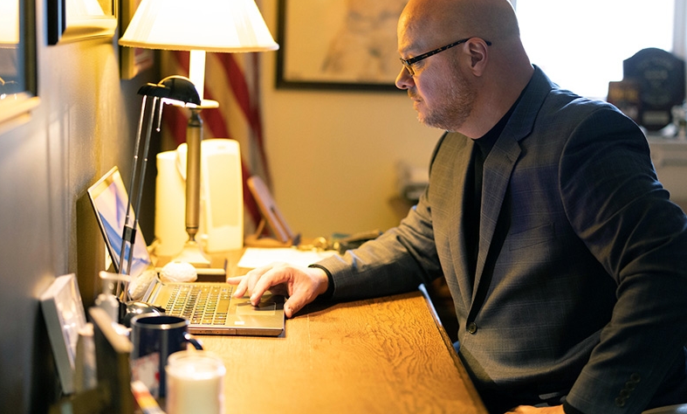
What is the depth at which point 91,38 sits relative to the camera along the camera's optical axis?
55.3 inches

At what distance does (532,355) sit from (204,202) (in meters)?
0.99

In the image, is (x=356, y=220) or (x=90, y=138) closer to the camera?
(x=90, y=138)

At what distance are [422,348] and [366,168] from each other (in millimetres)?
1911

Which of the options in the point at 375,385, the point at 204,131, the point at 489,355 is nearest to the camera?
the point at 375,385

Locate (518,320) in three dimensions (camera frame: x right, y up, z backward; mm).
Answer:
(342, -222, -1426)

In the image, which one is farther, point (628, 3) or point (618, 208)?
point (628, 3)

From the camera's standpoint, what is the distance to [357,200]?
3187 mm

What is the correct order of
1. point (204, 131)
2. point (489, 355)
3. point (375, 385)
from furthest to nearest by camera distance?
point (204, 131), point (489, 355), point (375, 385)

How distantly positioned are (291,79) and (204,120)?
405 millimetres

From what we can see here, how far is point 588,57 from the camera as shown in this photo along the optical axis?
11.0ft

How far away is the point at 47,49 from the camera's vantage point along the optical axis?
1.12 meters

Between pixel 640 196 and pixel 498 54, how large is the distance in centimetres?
46

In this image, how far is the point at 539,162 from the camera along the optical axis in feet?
4.66

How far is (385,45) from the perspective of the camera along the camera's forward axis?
9.89 feet

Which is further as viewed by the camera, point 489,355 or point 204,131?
point 204,131

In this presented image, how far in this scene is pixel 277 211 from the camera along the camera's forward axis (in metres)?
2.26

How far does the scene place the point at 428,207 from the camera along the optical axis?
1.78 metres

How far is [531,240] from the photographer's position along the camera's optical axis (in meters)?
1.42

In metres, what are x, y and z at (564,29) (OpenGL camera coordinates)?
(1.01, 0.81, -3.34)

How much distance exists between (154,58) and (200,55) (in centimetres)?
82

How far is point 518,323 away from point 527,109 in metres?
0.43

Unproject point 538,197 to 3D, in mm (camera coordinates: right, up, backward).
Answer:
(376, 18, -1417)
